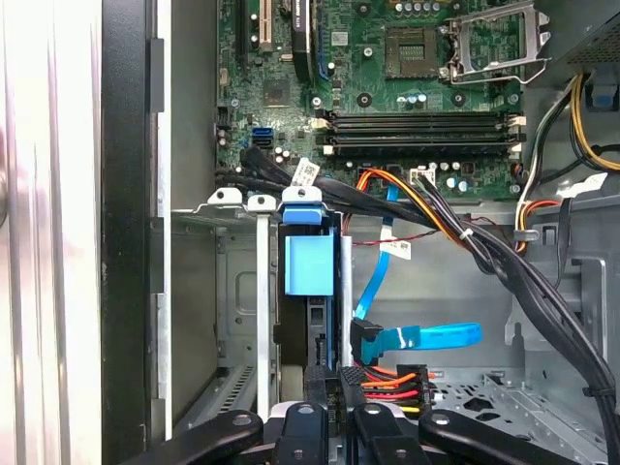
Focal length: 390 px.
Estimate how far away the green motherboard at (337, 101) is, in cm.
31.4
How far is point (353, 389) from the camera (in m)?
0.133
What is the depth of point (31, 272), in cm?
33.9
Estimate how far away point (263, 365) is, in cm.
17.3
